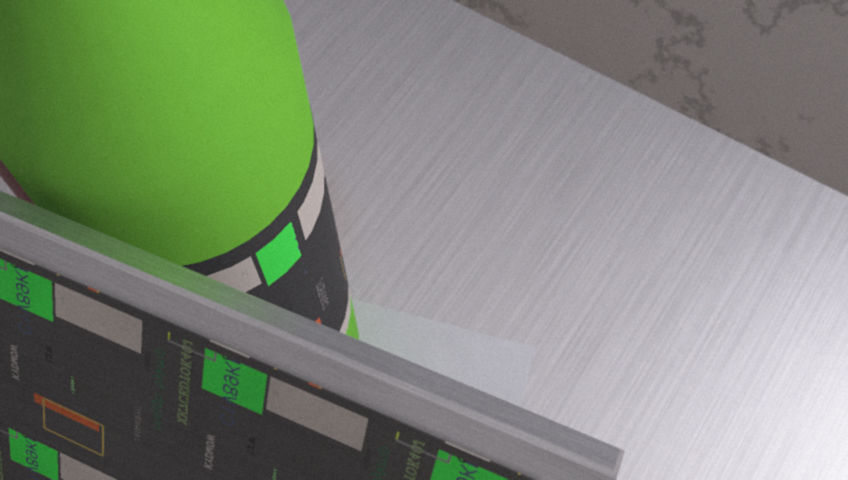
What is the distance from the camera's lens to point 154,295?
0.193 metres

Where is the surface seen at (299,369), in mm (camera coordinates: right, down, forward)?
(-24, 25, 187)

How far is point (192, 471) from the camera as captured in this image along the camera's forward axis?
0.214m

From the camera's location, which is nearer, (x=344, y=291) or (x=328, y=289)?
(x=328, y=289)

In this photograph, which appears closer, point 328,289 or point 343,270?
point 328,289

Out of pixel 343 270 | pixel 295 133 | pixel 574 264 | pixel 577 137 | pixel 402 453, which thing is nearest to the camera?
pixel 402 453

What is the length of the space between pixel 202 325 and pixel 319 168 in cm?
8.4

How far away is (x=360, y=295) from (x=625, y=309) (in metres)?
0.110

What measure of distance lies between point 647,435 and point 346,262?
14.2 cm

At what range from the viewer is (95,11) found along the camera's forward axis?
7.10 inches

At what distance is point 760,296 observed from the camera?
0.394m

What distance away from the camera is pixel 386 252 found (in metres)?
0.408

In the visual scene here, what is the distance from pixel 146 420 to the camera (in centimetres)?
21.2

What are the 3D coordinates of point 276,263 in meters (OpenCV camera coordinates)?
(-0.040, 0.006, 0.260)

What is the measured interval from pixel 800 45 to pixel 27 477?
21.56 inches

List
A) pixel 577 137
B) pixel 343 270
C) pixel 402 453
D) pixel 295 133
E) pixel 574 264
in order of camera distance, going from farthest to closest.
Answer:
pixel 577 137, pixel 574 264, pixel 343 270, pixel 295 133, pixel 402 453

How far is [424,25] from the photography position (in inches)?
18.33

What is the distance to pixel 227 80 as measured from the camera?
20.3 centimetres

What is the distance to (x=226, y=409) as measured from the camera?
0.656 ft

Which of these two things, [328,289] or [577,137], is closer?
[328,289]

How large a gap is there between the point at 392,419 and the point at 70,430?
0.287ft

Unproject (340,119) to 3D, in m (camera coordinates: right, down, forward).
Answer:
(-0.039, -0.056, 0.441)

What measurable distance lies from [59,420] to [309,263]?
0.084m
